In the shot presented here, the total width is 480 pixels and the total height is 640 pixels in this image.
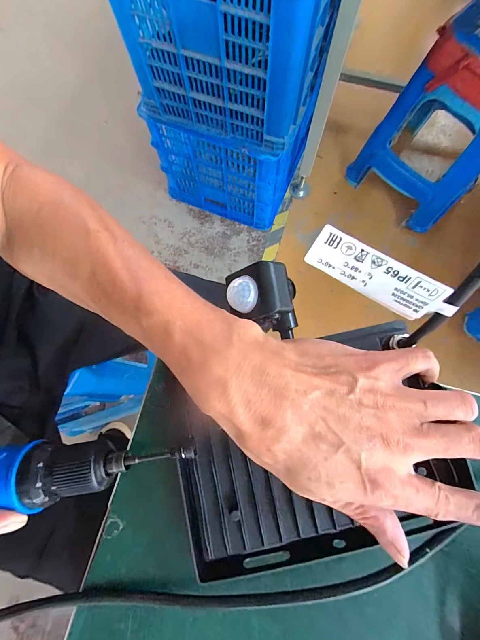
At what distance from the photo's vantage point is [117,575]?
7.68 inches

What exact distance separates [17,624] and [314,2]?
5.492 ft

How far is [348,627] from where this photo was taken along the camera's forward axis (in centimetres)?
18.7

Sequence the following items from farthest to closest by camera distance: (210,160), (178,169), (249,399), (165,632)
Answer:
(178,169) > (210,160) > (165,632) > (249,399)

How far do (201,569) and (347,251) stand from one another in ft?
0.67

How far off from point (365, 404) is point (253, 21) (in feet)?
2.09

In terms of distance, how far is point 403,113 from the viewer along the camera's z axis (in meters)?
0.85

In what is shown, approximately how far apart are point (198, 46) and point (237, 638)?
818 mm

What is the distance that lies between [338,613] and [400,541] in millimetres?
78

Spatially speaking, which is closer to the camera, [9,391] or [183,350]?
[183,350]

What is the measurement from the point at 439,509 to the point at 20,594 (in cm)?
130.5

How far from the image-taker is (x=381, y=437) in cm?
15.0

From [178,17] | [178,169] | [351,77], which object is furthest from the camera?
[351,77]

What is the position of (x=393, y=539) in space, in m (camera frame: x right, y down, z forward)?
(0.084, 0.120, 0.160)

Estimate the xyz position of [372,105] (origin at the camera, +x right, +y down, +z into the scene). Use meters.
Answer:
(0.509, -0.822, 1.124)

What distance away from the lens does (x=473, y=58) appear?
2.173ft

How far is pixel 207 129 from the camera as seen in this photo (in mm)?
751

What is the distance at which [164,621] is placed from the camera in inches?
7.37

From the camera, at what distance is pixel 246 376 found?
5.91 inches

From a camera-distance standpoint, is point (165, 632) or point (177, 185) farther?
point (177, 185)

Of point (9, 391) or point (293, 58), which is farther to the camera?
point (293, 58)

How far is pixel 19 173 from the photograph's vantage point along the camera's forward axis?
20.6cm

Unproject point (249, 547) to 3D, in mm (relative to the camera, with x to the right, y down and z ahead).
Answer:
(6, 140, 181)
